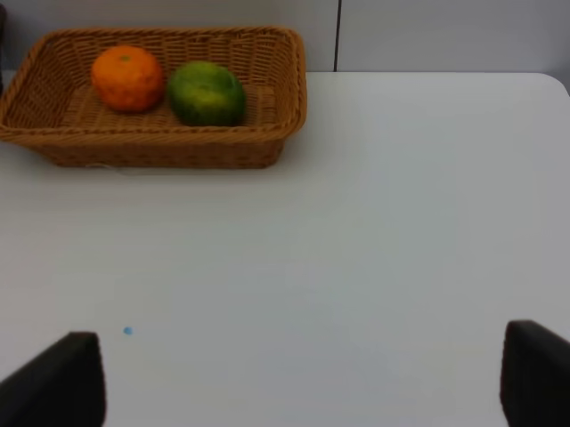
Q: What distance separates the point at <71, 176> from the camera? Use a full sentence.
A: The point at <71, 176> lies at roughly 0.544 metres from the camera.
Q: In this photo, does the tan basket at <151, 148> lie less than 1 metre from the point the shot was taken from? Yes or no?
A: Yes
Q: Which one is closer up, the point at <354, 64> or the point at <142, 181>? Use a full sentence.
A: Of the point at <354, 64> and the point at <142, 181>, the one in front from the camera's view is the point at <142, 181>.
Q: Compute the depth of the point at <286, 277> in camera coordinates. Use a full sentence.
A: In camera coordinates, the point at <286, 277> has a depth of 0.455 metres.
Q: Between the point at <318, 36> and the point at <80, 353>, which is further from where the shot was taken? Use a full sentence.
A: Between the point at <80, 353> and the point at <318, 36>, the object deeper in the scene is the point at <318, 36>.
Q: what is distance of the point at <438, 28> to the camera
Use a full sentence.
A: The point at <438, 28> has a depth from the camera of 0.611 metres.
